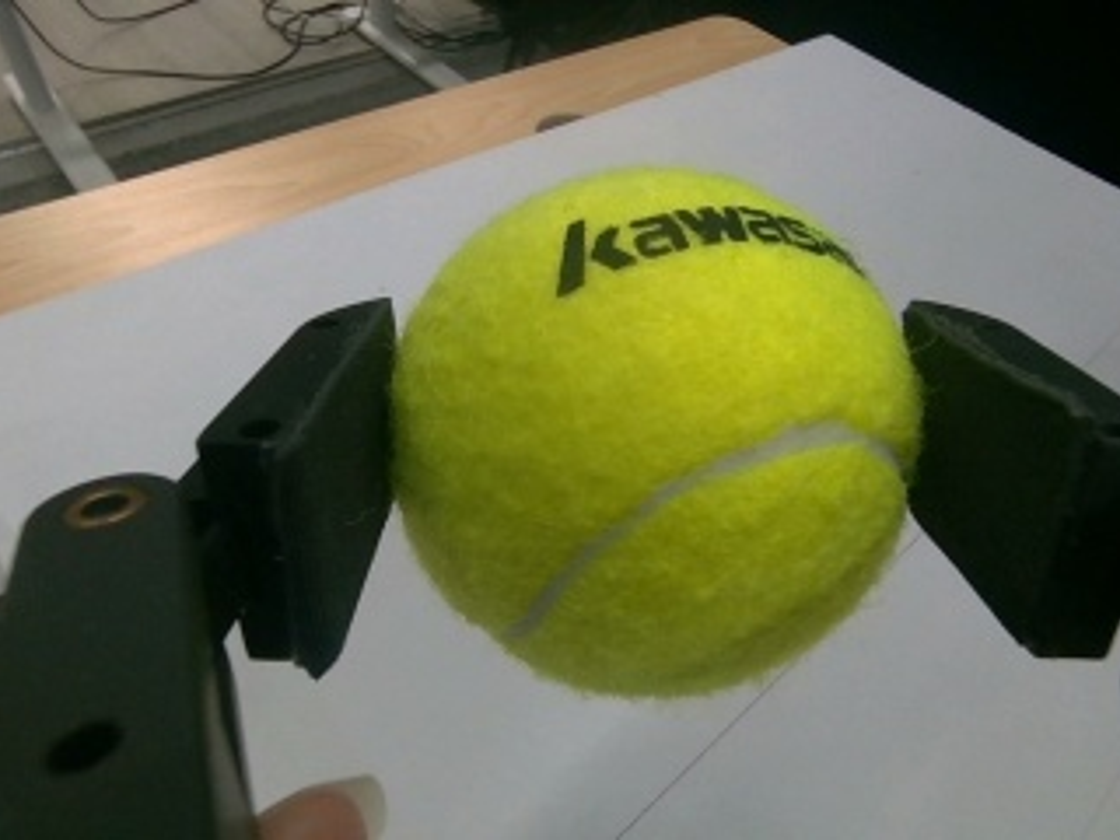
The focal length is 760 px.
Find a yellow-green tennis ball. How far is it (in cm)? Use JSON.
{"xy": [656, 383], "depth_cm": 6.6}
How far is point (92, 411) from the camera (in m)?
0.278
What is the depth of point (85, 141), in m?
1.437
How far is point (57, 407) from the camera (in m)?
0.277
